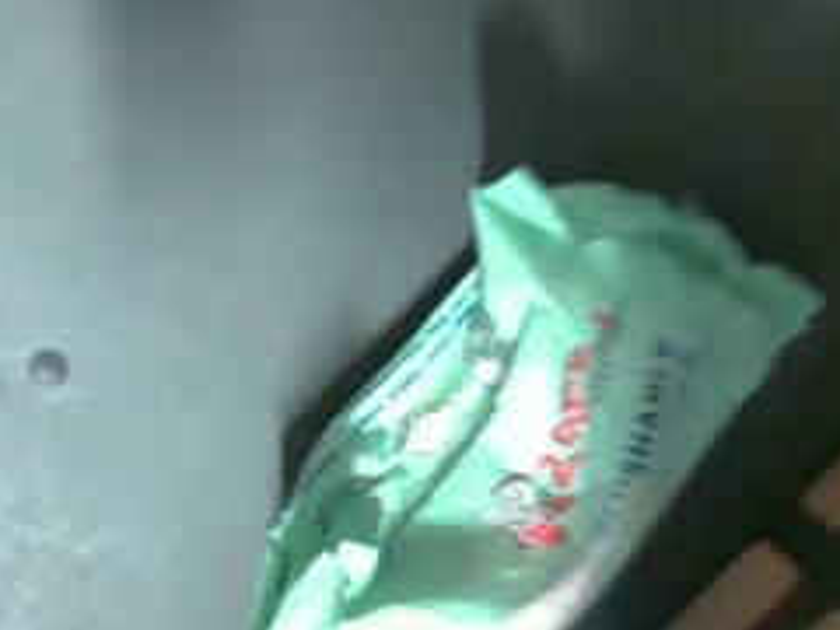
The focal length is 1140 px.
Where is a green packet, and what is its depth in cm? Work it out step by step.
Pixel: (498, 470)
Edges: (366, 393), (609, 577)
Span in the image = sqrt((609 - 366)^2 + (577 - 393)^2) = 305 px
Real span ≈ 5.1 cm
Depth = focal length * real span / span in the image = 1140 * 5.1 / 305 = 19.1 cm
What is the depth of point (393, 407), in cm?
19.3
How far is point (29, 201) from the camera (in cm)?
19.1
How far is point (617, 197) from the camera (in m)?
0.184
